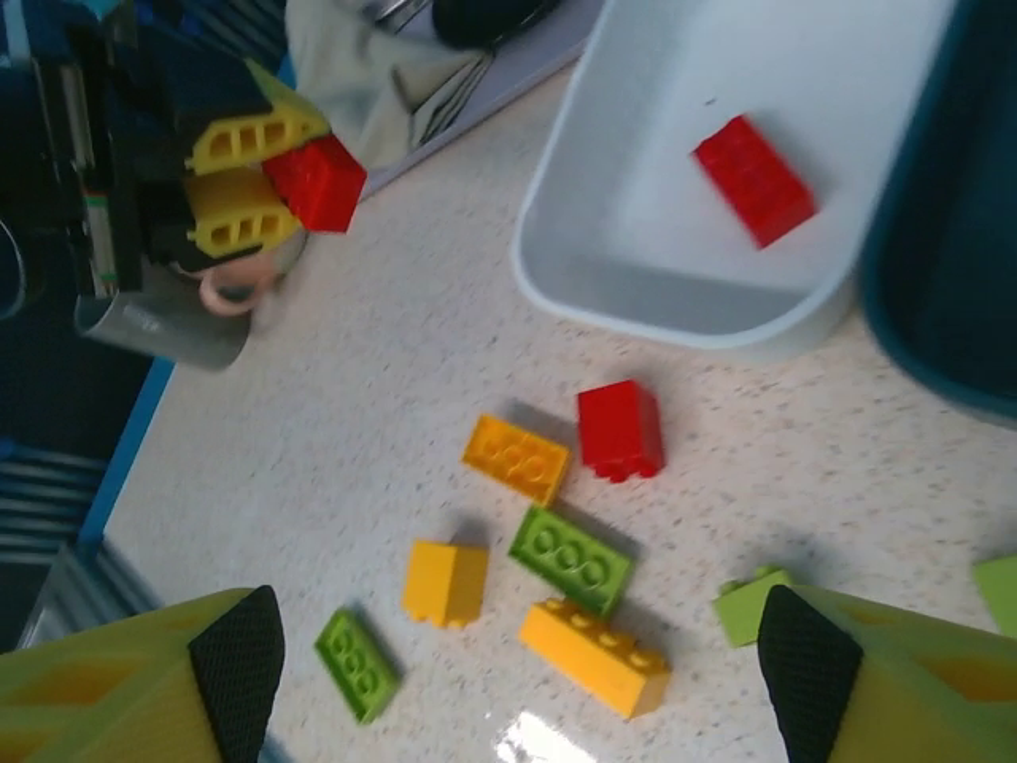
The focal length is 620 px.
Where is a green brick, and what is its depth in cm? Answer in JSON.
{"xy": [588, 571], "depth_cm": 30.7}
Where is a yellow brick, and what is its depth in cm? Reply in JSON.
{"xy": [626, 676], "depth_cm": 26.0}
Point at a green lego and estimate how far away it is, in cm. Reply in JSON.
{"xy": [739, 604], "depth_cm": 24.3}
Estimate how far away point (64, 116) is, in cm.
19.3
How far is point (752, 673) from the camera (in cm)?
26.1
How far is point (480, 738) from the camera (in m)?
0.324
